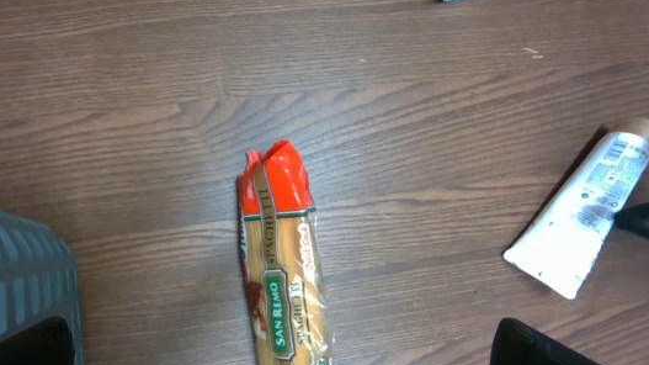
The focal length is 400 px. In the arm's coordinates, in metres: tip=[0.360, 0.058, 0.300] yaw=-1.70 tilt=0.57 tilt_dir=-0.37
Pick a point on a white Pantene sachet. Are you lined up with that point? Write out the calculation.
White Pantene sachet: pixel (554, 250)
Spot straight below the gripper: (229, 261)
Gap right in the picture ≈ 0.345 m
Gap up in the picture ≈ 0.010 m
Picture right, in the arm's axes = (cos(yaw), sin(yaw)) = (cos(-1.70), sin(-1.70)) = (-0.129, -0.992)
Picture up, in the arm's axes = (-sin(yaw), cos(yaw)) = (0.992, -0.129)
Move = gap right * picture right + gap up * picture up = 0.345 * (-0.129, -0.992) + 0.010 * (0.992, -0.129) = (-0.035, -0.344) m
Goal = tip + move = (0.360, 0.058) + (-0.035, -0.344) = (0.325, -0.286) m
Length of the move = sqrt((-0.035)^2 + (-0.344)^2) = 0.346 m
Lined up (within 0.02 m)? 0.346 >= 0.02, so no
